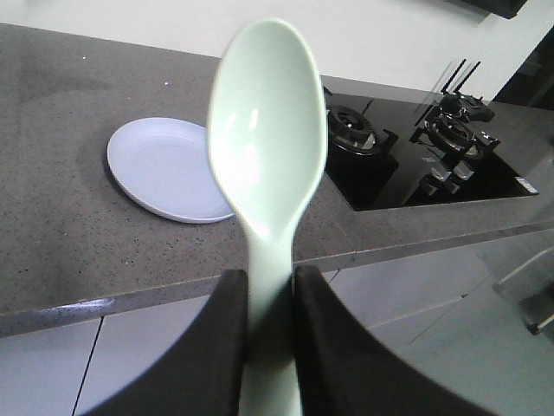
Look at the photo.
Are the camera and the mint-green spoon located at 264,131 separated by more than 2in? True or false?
true

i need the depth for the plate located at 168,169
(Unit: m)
From where the picture was taken, the plate located at 168,169 is about 0.65m away.

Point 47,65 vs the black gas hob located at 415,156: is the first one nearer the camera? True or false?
true

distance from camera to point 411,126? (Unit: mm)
In this image, the depth of point 411,126 is roughly 1188mm.

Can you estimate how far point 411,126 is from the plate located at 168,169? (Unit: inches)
The direct distance between the plate located at 168,169 and point 411,126 works out to 31in.

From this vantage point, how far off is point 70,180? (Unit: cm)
From the lens, point 70,180 is about 57cm away.

